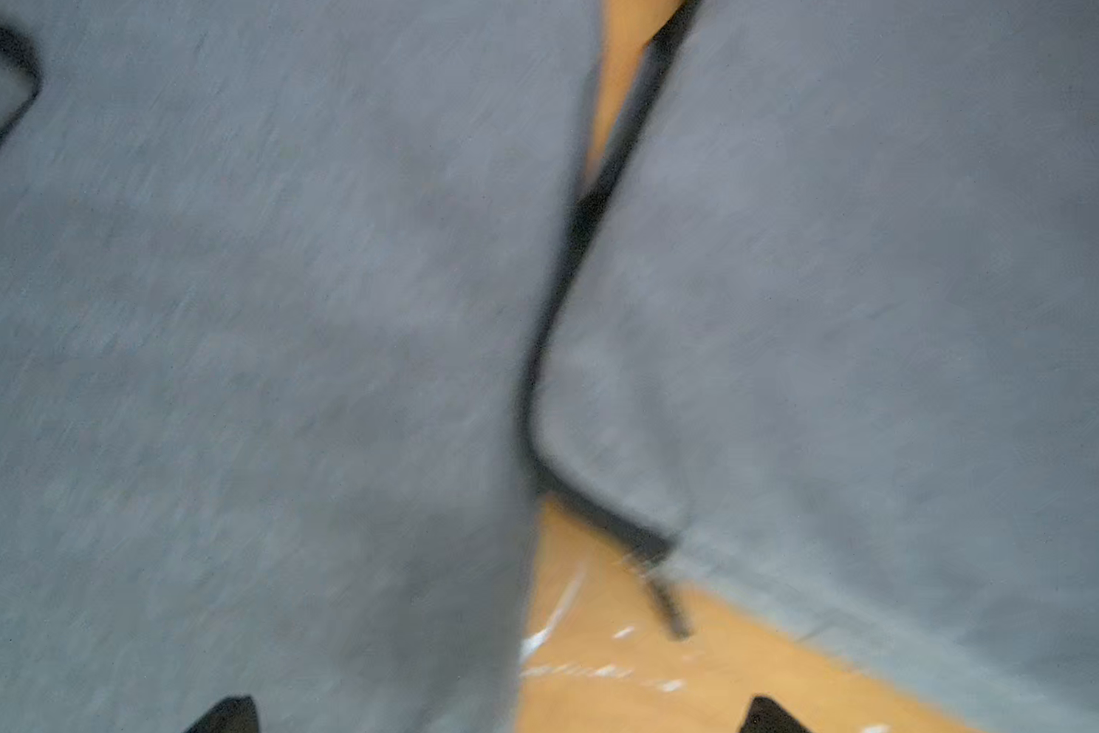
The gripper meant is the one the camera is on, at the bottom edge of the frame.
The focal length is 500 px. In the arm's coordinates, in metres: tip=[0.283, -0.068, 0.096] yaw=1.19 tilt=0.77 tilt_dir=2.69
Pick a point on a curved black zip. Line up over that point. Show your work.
Curved black zip: pixel (648, 542)
Spot straight below the gripper: (466, 684)
Error right in the picture ≈ 0.058 m
Error up in the picture ≈ 0.036 m
Picture right, in the arm's axes = (cos(yaw), sin(yaw)) = (cos(1.19), sin(1.19)) = (0.372, 0.928)
Picture up, in the arm's axes = (-sin(yaw), cos(yaw)) = (-0.928, 0.372)
Move = error right × picture right + error up × picture up = 0.058 × (0.372, 0.928) + 0.036 × (-0.928, 0.372) = (-0.012, 0.067) m
New position = tip + move = (0.283, -0.068) + (-0.012, 0.067) = (0.271, -0.001) m
Distance to move = √((-0.012)² + 0.067²) = 0.068 m
Lined up to begin with (within 0.02 m)? 0.068 ≥ 0.02, so no
